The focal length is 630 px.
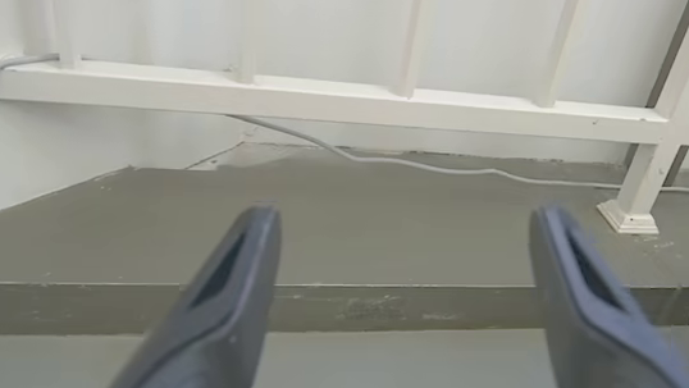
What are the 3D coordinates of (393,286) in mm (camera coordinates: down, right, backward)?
(108, 58, -736)

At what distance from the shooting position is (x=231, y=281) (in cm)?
9.3

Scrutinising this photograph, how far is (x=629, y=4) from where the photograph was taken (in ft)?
3.23

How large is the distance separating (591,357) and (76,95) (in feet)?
2.30

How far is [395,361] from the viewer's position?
2.391ft

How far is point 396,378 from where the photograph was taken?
709 millimetres

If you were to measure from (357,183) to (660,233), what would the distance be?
0.46m

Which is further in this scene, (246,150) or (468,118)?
(246,150)

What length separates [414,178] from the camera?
37.25 inches

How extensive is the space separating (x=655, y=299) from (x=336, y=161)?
0.49 meters

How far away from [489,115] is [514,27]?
0.29m

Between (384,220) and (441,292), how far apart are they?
0.14m

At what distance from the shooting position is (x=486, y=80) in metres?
1.02

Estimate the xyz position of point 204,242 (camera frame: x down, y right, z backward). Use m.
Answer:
(0.057, -0.166, -0.755)

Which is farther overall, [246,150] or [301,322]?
[246,150]

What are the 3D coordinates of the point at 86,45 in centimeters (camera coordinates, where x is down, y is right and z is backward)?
(-17.3, -29.8, -73.7)

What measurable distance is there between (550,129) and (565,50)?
0.10 m

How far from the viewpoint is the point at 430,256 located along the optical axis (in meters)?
0.79

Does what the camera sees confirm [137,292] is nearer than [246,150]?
Yes

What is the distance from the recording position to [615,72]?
1.05 meters

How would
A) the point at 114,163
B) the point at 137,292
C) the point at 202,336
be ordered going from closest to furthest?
the point at 202,336 → the point at 137,292 → the point at 114,163

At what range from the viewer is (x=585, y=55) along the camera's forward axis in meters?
1.02

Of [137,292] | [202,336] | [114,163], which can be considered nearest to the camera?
[202,336]
